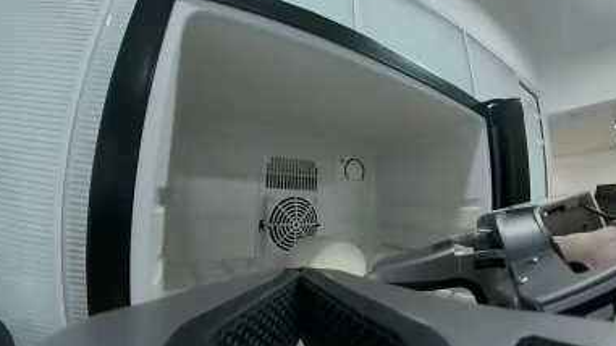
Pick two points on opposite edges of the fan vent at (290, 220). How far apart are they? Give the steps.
Actual size ~ 7.8 cm
Edges: (269, 233), (314, 208)
Apparent size = sqrt((314 - 269)**2 + (233 - 208)**2) = 51 px
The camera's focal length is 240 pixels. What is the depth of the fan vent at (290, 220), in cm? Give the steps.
Depth = focal length * actual size / apparent size = 240 * 7.8 / 51 = 36.7 cm
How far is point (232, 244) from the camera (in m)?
0.309
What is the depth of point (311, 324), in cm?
9.3
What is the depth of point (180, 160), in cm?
29.4
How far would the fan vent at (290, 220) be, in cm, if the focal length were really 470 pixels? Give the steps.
Depth = focal length * actual size / apparent size = 470 * 7.8 / 51 = 71.9 cm
